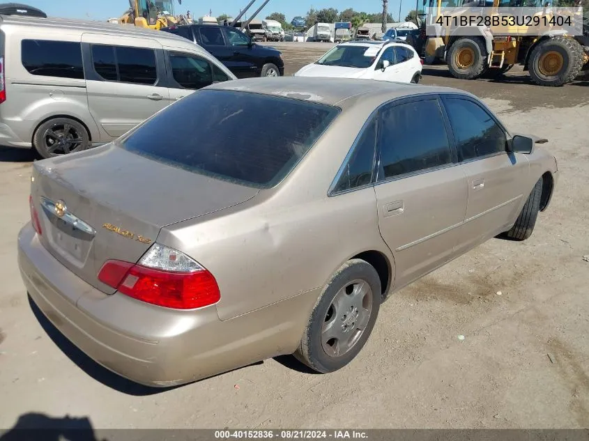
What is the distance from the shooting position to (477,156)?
3.64 m

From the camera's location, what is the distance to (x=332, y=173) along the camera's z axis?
8.37ft

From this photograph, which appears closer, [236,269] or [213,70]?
[236,269]

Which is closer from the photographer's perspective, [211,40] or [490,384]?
[490,384]

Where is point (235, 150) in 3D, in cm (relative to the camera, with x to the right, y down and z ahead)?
(-32, -38, 268)

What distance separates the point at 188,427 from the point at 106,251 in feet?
3.16

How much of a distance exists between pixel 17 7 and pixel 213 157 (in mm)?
9909

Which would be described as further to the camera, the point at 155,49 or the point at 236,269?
the point at 155,49

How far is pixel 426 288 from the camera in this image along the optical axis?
12.6 ft

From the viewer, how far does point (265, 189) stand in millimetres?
2348

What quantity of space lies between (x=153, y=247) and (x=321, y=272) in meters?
0.85

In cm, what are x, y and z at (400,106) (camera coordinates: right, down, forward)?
(67, -72, 310)

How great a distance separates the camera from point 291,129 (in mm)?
2707

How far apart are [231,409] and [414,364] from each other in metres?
1.13

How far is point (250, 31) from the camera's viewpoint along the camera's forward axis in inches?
1747

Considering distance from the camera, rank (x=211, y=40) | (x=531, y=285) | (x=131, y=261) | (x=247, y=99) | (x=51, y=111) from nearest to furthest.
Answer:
1. (x=131, y=261)
2. (x=247, y=99)
3. (x=531, y=285)
4. (x=51, y=111)
5. (x=211, y=40)

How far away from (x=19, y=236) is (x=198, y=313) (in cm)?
147

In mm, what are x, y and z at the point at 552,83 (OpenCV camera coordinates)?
(7876, -4193, 14984)

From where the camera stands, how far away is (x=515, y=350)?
10.2 feet

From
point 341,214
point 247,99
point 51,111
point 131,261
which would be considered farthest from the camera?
point 51,111

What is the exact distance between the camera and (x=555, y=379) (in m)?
2.85

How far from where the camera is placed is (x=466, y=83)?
1622 centimetres

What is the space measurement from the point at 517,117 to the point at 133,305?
10.8m
